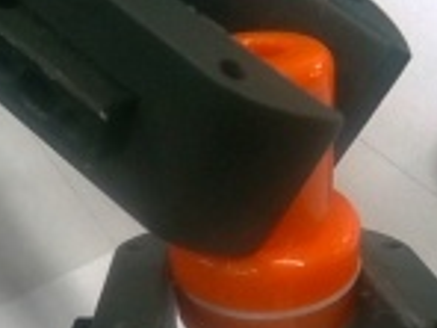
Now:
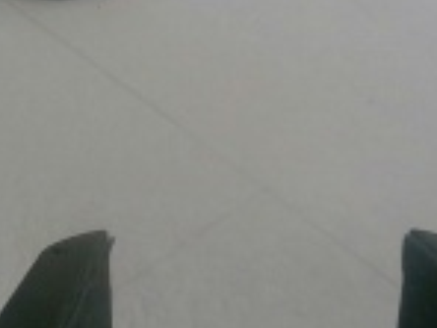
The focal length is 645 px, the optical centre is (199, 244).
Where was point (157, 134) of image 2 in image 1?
out of view
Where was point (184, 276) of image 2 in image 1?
out of view
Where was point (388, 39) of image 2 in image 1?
out of view
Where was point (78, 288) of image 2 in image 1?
on the gripper
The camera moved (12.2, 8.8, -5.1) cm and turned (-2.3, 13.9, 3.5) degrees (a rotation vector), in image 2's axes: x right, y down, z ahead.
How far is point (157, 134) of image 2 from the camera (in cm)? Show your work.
In image 1: out of view, so can't triangulate
Depth ≈ 19.8 cm
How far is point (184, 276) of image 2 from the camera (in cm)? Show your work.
In image 1: out of view, so can't triangulate
Depth ≈ 16.3 cm
